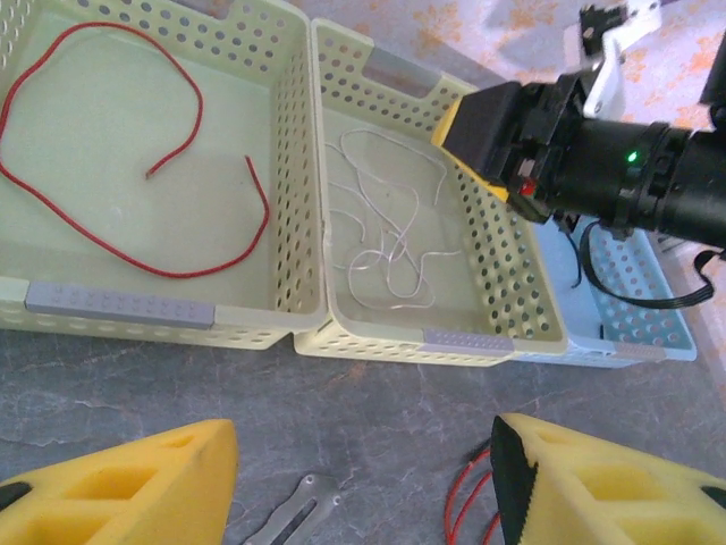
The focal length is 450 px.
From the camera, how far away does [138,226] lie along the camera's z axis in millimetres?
310

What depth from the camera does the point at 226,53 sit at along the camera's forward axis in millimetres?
400

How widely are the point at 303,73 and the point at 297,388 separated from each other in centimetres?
24.8

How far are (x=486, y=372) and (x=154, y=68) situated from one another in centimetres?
39.7

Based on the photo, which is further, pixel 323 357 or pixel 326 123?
pixel 326 123

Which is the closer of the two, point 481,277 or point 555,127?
point 555,127

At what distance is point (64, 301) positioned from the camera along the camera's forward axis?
195 mm

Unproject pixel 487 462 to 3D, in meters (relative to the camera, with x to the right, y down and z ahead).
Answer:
(0.107, 0.156, 0.367)

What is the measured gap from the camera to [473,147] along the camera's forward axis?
0.904ft

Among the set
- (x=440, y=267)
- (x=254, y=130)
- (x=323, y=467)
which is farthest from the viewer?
(x=440, y=267)

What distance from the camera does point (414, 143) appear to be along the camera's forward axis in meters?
0.508

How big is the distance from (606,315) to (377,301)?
32.3 centimetres

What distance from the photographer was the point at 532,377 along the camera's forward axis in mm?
438

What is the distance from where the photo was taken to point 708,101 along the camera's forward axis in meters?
0.214

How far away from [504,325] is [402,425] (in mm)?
134

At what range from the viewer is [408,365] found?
0.373m

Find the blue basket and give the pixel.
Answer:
(635, 341)

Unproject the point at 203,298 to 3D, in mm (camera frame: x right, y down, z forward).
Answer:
(-107, 17, 310)
